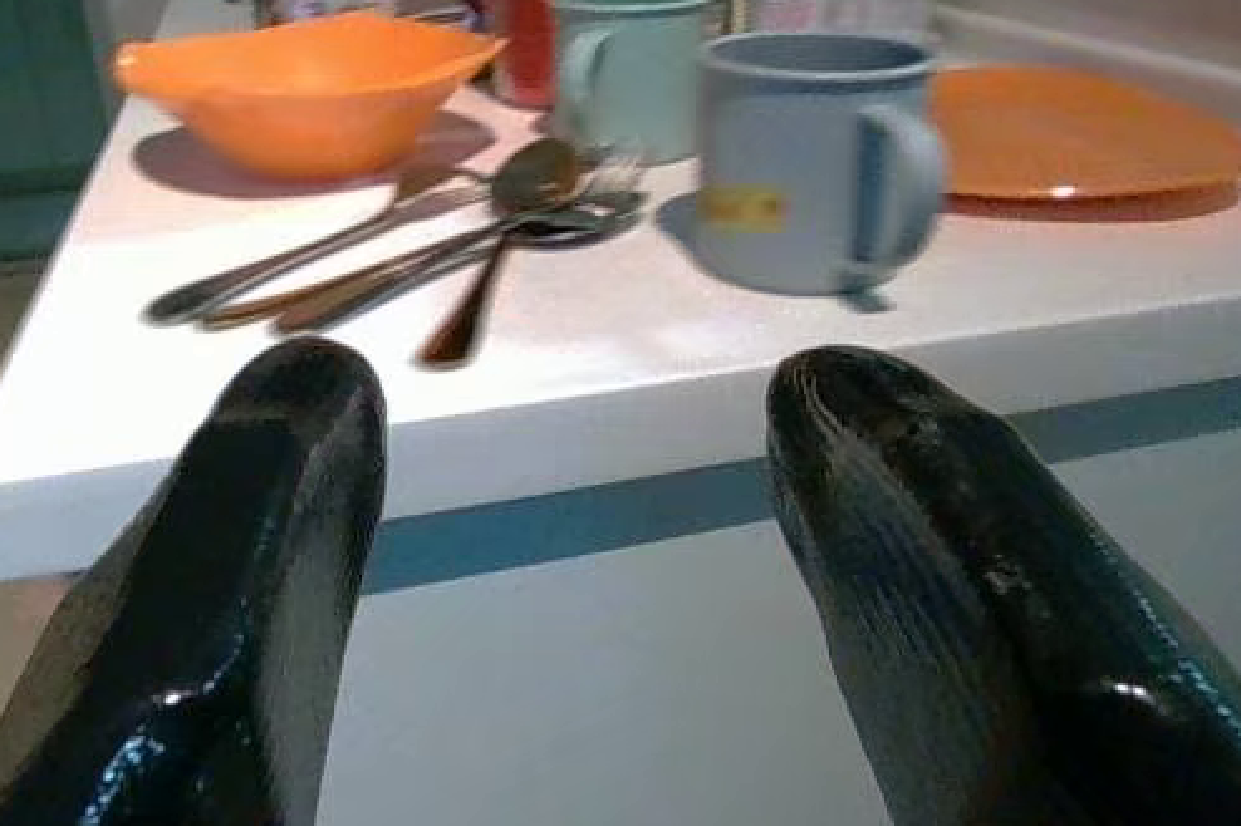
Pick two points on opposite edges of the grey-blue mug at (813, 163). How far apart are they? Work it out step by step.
Physical size ≈ 8.3 cm
Opposite edges: (701, 161), (944, 167)
Size in the image = √((944 - 701)² + (167 - 161)²) = 243 px
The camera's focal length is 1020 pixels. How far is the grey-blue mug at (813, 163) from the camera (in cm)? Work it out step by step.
Distance = focal length × physical size / size in the image = 1020 × 8.3 / 243 = 34.8 cm
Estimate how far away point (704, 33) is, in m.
0.484
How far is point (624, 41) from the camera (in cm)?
46.9
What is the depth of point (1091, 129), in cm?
48.7
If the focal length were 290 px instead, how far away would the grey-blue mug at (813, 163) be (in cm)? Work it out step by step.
Distance = focal length × physical size / size in the image = 290 × 8.3 / 243 = 9.9 cm
